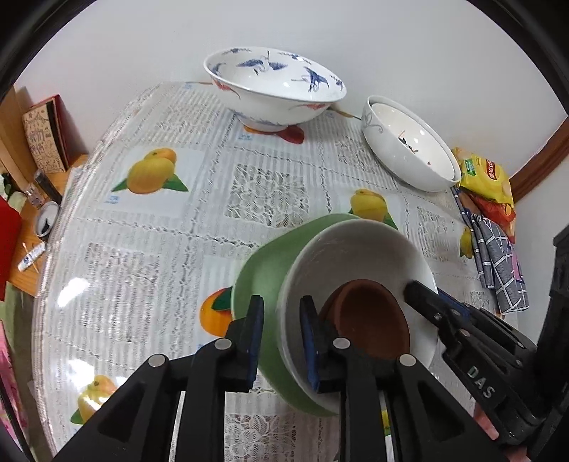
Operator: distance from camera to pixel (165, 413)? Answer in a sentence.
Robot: Seen from the camera, pixel (165, 413) lies at a depth of 4.9 cm.
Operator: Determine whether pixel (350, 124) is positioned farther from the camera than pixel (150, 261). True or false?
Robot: true
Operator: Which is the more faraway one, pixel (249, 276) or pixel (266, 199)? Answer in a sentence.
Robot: In terms of distance to the camera, between pixel (249, 276) and pixel (266, 199) the larger belongs to pixel (266, 199).
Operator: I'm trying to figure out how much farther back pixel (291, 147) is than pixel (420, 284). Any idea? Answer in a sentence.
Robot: The difference in camera distance, pixel (291, 147) minus pixel (420, 284), is 12.0 cm.
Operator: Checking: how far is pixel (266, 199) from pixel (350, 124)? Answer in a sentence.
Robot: A straight line from pixel (266, 199) to pixel (350, 124) would be 24.2 cm long.
